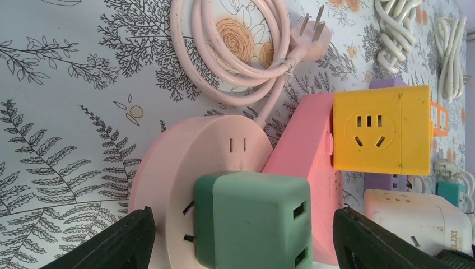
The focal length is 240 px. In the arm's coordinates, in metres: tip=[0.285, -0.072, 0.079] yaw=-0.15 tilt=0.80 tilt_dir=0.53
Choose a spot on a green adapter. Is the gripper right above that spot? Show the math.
Green adapter: at (252, 218)
Spot straight below the gripper: (243, 221)
Offset right in the image ~ -0.001 m
Offset up in the image ~ 0.003 m
Image right, in the arm's axes = (cos(yaw), sin(yaw)) = (cos(-0.15), sin(-0.15)) = (0.989, -0.149)
Image up, in the arm's axes = (-sin(yaw), cos(yaw)) = (0.149, 0.989)
Move = offset right * image right + offset up * image up = -0.001 * (0.989, -0.149) + 0.003 * (0.149, 0.989) = (-0.001, 0.003) m
Goal = tip + move = (0.285, -0.072) + (-0.001, 0.003) = (0.284, -0.069) m
Length of the move = sqrt((-0.001)**2 + 0.003**2) = 0.003 m
Lined up (within 0.02 m)? 0.003 < 0.02, so yes
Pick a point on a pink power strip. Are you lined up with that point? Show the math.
Pink power strip: at (301, 156)
Spot straight below the gripper: (243, 221)
Offset right in the image ~ 0.063 m
Offset up in the image ~ 0.022 m
Image right, in the arm's axes = (cos(yaw), sin(yaw)) = (cos(-0.15), sin(-0.15)) = (0.989, -0.149)
Image up, in the arm's axes = (-sin(yaw), cos(yaw)) = (0.149, 0.989)
Move = offset right * image right + offset up * image up = 0.063 * (0.989, -0.149) + 0.022 * (0.149, 0.989) = (0.066, 0.012) m
Goal = tip + move = (0.285, -0.072) + (0.066, 0.012) = (0.351, -0.060) m
Length of the move = sqrt(0.066**2 + 0.012**2) = 0.067 m
Lined up (within 0.02 m)? 0.067 >= 0.02, so no
